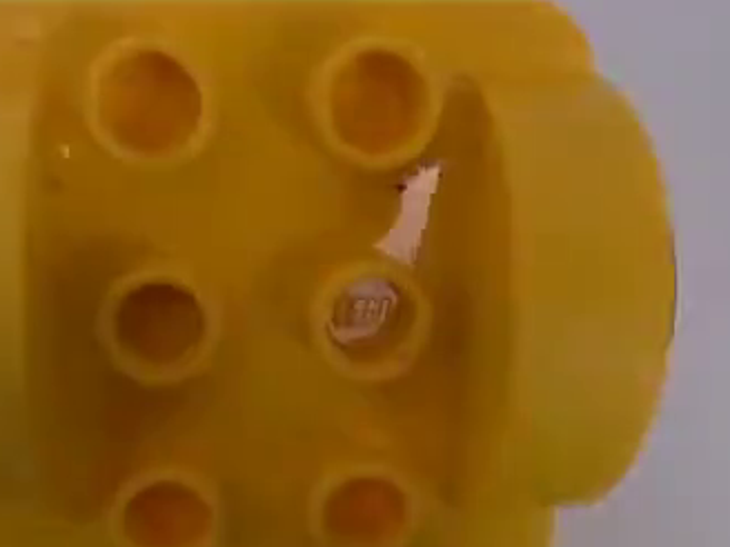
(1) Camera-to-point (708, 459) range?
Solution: Roughly 149 millimeters.
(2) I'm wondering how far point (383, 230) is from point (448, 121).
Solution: Roughly 10 millimeters.
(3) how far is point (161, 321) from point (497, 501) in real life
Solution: Roughly 31 millimeters.
